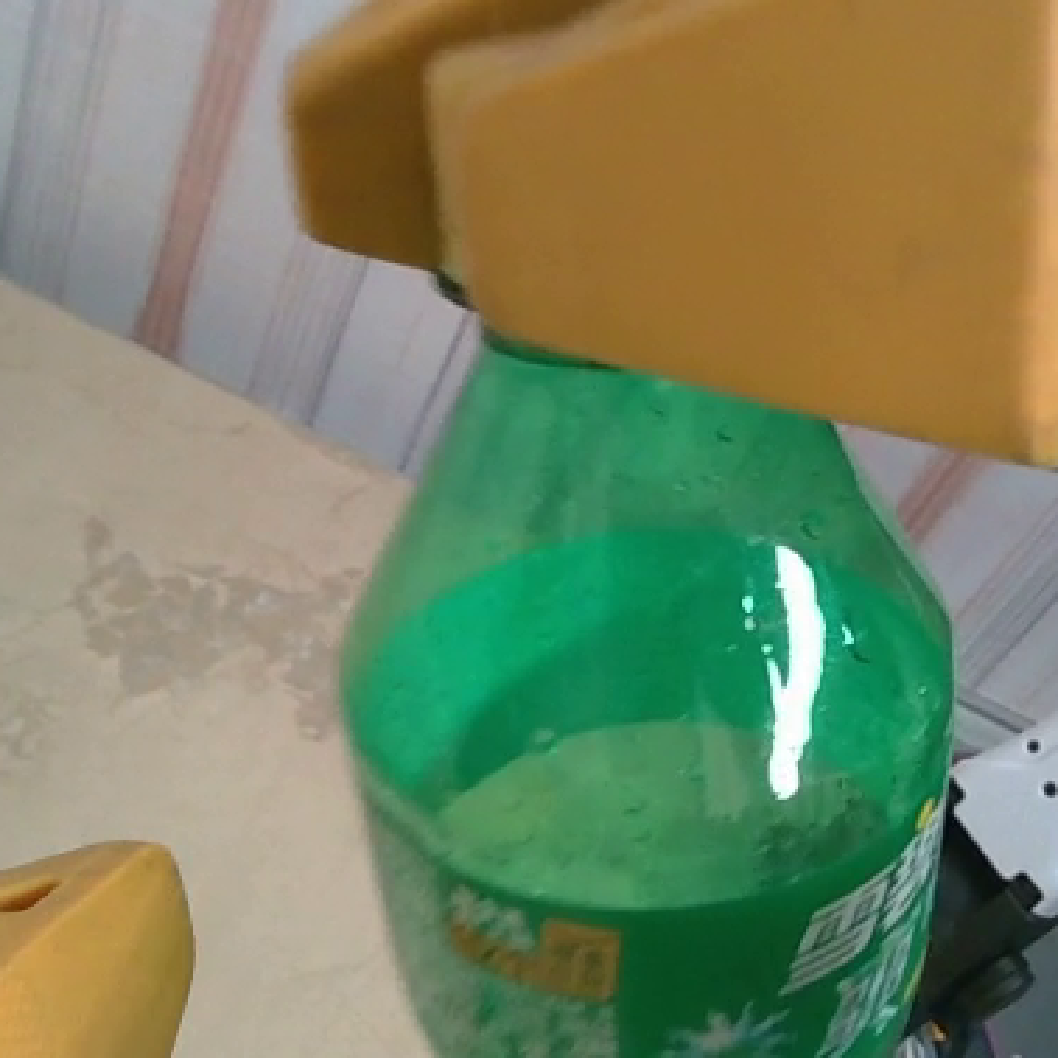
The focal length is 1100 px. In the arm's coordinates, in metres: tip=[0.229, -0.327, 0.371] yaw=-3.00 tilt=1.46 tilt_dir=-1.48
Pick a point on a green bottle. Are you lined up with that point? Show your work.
Green bottle: at (656, 768)
Spot straight below the gripper: (639, 878)
Gap right in the picture ~ -0.004 m
Gap up in the picture ~ 0.004 m
Picture right, in the arm's axes = (cos(yaw), sin(yaw)) = (cos(-3.00), sin(-3.00)) = (-0.990, -0.141)
Picture up, in the arm's axes = (-sin(yaw), cos(yaw)) = (0.141, -0.990)
Move = gap right * picture right + gap up * picture up = -0.004 * (-0.990, -0.141) + 0.004 * (0.141, -0.990) = (0.005, -0.003) m
Goal = tip + move = (0.229, -0.327) + (0.005, -0.003) = (0.234, -0.330) m
Length of the move = sqrt(0.005**2 + (-0.003)**2) = 0.006 m
Lined up (within 0.02 m)? 0.006 < 0.02, so yes
